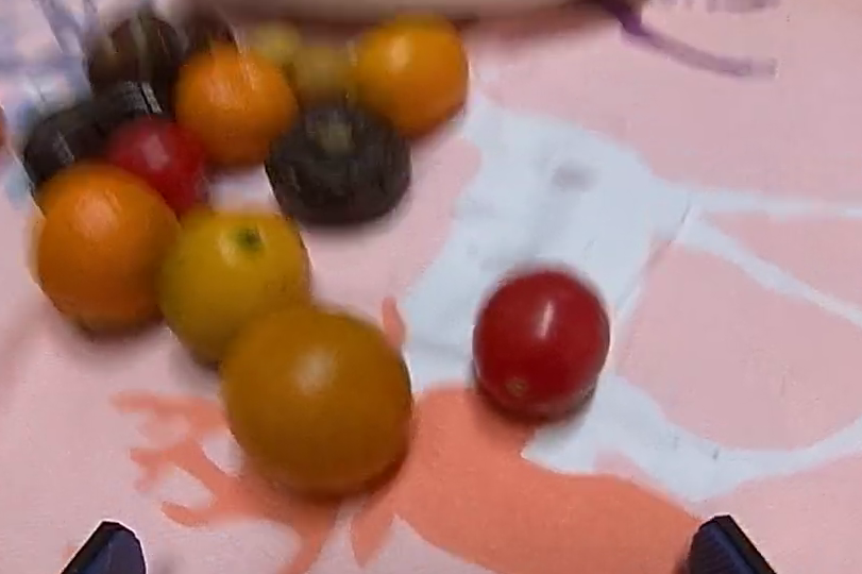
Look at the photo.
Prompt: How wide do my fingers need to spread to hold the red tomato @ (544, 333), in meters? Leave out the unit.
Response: 0.027

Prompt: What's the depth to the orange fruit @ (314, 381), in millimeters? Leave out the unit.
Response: 115

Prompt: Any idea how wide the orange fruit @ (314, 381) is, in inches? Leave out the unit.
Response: 1.4

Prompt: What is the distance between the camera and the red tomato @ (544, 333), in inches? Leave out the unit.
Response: 5.0

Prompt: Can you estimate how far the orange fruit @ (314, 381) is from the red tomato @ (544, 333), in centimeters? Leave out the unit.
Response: 4.5

